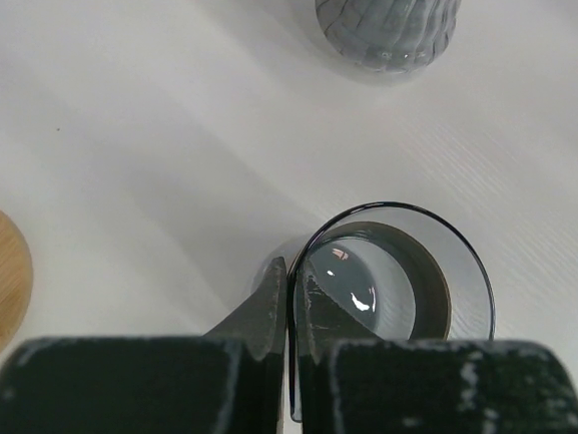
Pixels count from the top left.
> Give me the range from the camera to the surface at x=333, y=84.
I'd estimate 29.4cm.
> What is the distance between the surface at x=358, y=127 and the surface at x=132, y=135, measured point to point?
They're about 15.8cm apart.
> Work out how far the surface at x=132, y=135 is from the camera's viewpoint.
I'd estimate 26.7cm.
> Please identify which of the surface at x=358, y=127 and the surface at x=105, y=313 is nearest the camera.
Closer: the surface at x=105, y=313
